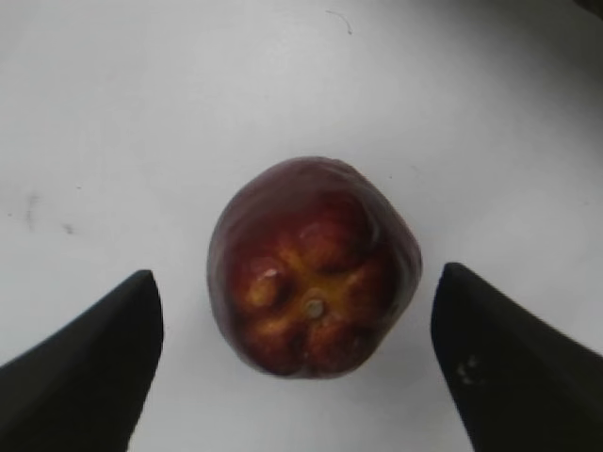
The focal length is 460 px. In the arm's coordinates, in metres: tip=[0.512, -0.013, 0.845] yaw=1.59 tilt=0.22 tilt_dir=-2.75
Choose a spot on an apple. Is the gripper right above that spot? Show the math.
Apple: at (313, 265)
Where the gripper would land: (299, 305)
Gap right in the picture ≈ 0.003 m
Gap up in the picture ≈ 0.014 m
Picture right, in the arm's axes = (cos(yaw), sin(yaw)) = (cos(1.59), sin(1.59)) = (-0.019, 1.000)
Picture up, in the arm's axes = (-sin(yaw), cos(yaw)) = (-1.000, -0.019)
Move = gap right · picture right + gap up · picture up = 0.003 · (-0.019, 1.000) + 0.014 · (-1.000, -0.019) = (-0.014, 0.003) m
Target = tip + move = (0.512, -0.013) + (-0.014, 0.003) = (0.498, -0.010) m
Length of the move = √((-0.014)² + 0.003²) = 0.014 m
Lined up (within 0.02 m)? 0.014 < 0.02, so yes
